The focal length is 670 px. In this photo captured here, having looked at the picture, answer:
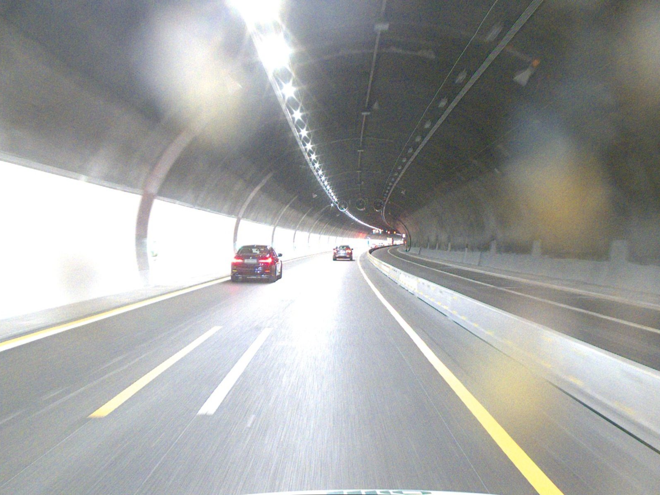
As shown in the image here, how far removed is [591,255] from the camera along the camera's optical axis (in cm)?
2585

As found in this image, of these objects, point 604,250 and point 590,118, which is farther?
point 604,250

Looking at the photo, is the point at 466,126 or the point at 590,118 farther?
the point at 466,126

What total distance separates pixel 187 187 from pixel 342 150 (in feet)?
73.9

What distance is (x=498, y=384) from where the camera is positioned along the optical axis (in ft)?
24.0

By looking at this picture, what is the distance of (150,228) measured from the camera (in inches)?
959

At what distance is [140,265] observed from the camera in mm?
23127

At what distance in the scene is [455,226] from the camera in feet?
193

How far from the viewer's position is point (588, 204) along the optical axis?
85.2 feet

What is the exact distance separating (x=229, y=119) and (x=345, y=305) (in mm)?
11414

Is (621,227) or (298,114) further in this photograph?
(298,114)

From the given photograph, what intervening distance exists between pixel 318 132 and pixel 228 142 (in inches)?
436

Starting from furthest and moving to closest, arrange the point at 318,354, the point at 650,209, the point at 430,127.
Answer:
the point at 430,127 → the point at 650,209 → the point at 318,354

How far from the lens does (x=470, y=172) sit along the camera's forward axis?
40354 mm

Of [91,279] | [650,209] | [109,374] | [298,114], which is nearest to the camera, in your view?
[109,374]

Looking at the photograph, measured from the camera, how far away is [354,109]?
3407cm

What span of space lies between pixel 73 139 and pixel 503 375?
39.3 feet

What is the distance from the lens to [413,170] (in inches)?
2134

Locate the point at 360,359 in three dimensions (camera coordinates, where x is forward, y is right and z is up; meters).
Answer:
(9.03, 0.41, -1.44)

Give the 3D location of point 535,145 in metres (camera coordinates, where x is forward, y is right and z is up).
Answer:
(27.53, 8.54, 4.05)

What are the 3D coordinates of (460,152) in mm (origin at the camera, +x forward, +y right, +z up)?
(37721, 7460, 5177)

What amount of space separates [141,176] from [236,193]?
1635 centimetres

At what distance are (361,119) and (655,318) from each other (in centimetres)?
2449
